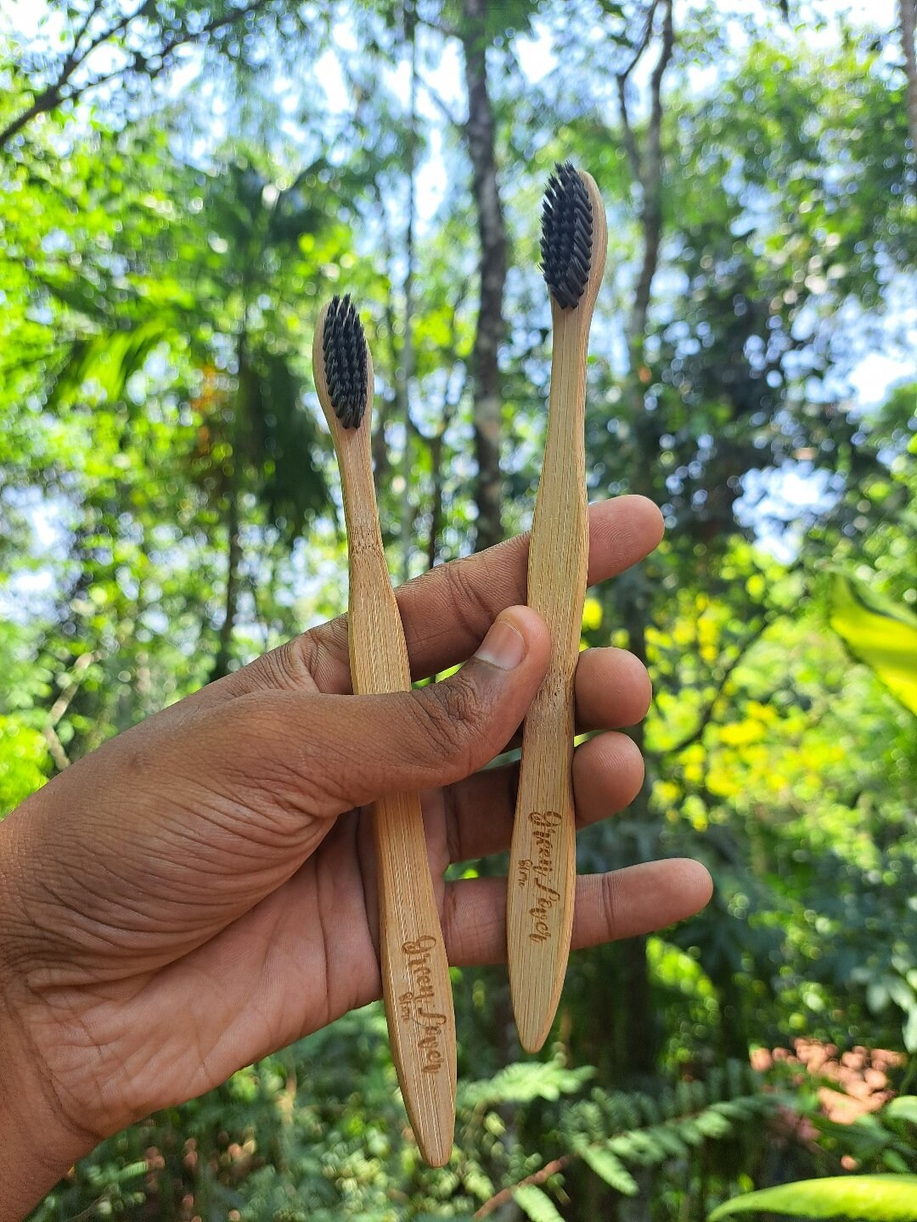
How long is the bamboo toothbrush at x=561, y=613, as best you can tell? Estimated 7.4 inches.
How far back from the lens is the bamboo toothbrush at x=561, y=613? Around 9.2 inches.
